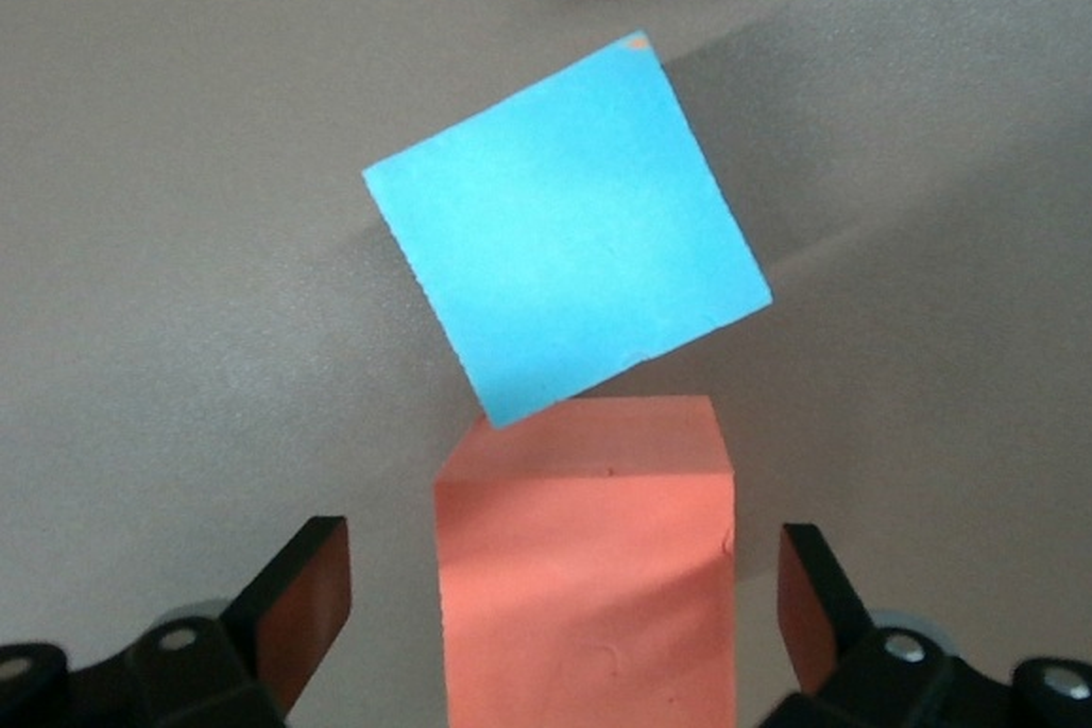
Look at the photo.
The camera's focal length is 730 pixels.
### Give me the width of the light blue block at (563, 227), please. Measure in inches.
The true width of the light blue block at (563, 227) is 2.3 in.

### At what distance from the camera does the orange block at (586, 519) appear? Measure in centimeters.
The orange block at (586, 519) lies at roughly 14.2 cm from the camera.

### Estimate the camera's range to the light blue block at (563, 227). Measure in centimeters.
The light blue block at (563, 227) is at a depth of 14.1 cm.

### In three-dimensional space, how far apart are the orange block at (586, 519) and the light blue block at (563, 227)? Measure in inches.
distance from the orange block at (586, 519) to the light blue block at (563, 227) is roughly 2.2 in

